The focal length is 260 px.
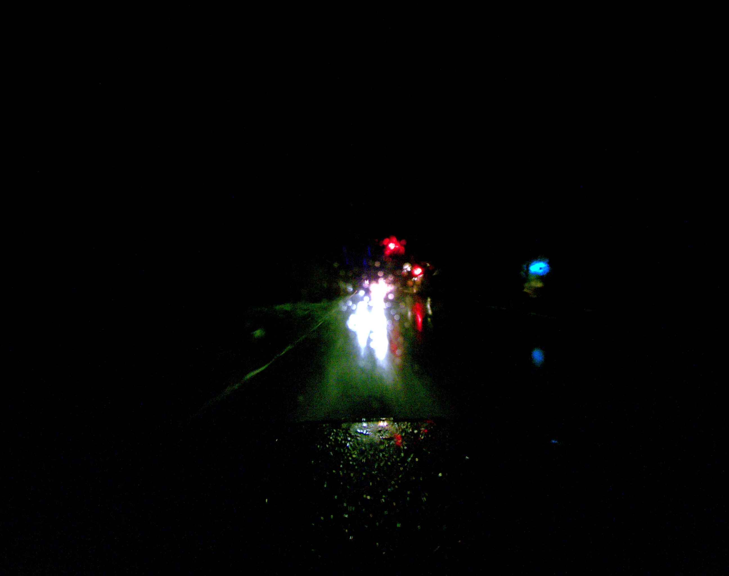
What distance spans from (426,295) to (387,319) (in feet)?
56.1

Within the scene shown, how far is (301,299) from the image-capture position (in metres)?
24.7

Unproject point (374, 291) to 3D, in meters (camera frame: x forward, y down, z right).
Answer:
(25.09, 0.03, 0.82)

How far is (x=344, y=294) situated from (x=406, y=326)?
21586mm

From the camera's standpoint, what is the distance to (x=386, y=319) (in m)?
12.3

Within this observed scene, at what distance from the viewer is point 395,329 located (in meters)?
9.52

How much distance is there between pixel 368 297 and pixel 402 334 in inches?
597

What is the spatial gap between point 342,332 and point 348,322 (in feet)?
7.40

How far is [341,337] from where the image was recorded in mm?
8300

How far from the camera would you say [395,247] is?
3507 cm

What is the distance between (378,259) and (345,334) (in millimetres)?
43029

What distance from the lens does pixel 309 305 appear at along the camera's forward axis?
2152 cm

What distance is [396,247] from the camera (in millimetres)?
35053

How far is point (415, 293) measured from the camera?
3255 cm

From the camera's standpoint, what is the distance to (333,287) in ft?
100

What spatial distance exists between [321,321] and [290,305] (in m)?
9.99

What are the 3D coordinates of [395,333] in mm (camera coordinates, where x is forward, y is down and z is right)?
(8682, 1456, 1003)

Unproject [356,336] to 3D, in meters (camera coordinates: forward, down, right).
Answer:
(8.31, 1.49, -0.30)
